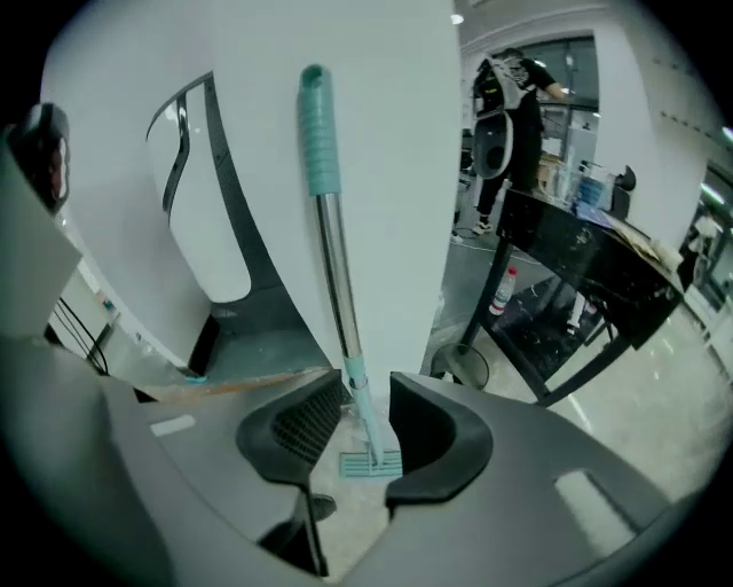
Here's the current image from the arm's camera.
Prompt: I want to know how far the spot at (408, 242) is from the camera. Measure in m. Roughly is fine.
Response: 0.15 meters

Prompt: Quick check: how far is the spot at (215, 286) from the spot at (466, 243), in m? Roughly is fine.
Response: 1.44 meters

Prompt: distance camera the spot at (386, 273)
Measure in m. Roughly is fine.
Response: 0.16 meters

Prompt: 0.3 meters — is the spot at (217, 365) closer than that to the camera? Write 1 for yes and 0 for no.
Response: 0

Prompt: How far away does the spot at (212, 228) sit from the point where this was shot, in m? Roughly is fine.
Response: 0.42 meters

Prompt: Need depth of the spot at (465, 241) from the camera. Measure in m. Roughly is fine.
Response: 1.12 meters

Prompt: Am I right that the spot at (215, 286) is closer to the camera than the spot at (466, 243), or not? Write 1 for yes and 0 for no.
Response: 1

